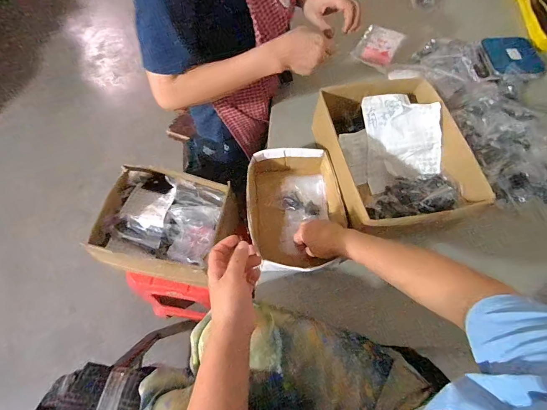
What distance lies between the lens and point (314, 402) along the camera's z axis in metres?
0.427

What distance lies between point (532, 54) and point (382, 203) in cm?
69.7

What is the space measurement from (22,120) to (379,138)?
2346mm

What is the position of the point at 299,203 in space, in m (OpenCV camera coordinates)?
(0.056, -0.004, 0.650)

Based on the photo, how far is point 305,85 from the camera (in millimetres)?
758

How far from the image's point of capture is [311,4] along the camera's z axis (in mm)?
647

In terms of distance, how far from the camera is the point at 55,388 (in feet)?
2.466

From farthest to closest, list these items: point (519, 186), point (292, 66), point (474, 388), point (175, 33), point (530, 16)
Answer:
point (530, 16)
point (519, 186)
point (292, 66)
point (175, 33)
point (474, 388)

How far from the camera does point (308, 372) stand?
44.1cm

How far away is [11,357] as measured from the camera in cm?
134.1

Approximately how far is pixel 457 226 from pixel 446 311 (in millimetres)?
195

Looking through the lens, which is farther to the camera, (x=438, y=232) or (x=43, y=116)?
(x=43, y=116)

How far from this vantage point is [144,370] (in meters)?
0.788

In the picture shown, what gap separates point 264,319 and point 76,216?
2.133 m

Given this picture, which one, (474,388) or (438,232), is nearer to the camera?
(474,388)

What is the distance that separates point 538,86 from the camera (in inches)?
34.68

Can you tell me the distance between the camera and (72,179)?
2078 millimetres

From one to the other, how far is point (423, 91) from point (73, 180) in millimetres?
2212

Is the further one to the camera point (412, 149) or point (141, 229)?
point (141, 229)

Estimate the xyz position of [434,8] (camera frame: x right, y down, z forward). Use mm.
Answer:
(490, -600, 919)

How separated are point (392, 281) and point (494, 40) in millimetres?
825

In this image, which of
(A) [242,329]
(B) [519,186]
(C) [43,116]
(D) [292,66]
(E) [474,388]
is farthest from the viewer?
(C) [43,116]

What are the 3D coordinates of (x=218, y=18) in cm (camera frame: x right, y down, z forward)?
(-10.3, -34.9, 56.5)
